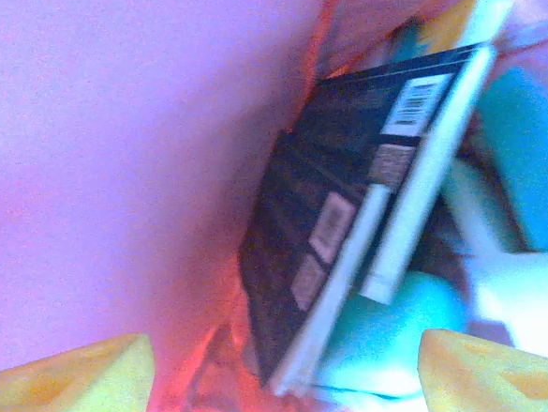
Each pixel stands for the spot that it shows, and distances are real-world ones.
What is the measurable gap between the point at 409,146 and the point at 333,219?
56mm

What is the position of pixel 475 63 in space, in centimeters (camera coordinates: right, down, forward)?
(9.1, -6.4, 16.6)

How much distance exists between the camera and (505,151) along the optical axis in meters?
0.184

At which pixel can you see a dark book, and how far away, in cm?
(338, 229), 20.0 cm

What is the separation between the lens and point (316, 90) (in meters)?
0.316

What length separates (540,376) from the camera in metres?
0.068

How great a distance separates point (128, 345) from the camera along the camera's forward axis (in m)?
0.081

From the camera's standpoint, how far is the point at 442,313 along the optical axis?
193 millimetres

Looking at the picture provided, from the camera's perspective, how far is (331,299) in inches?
7.68

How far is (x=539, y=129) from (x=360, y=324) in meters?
0.132

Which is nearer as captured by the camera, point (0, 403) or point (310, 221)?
point (0, 403)

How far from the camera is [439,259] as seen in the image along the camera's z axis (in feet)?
0.758

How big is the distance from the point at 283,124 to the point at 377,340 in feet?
0.639

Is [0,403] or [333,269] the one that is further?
[333,269]

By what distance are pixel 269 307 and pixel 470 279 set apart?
127 mm

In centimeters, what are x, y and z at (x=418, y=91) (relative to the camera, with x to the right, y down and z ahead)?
(7.5, -5.9, 19.3)

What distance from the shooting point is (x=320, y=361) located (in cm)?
21.7

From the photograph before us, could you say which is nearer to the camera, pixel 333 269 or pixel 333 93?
pixel 333 269
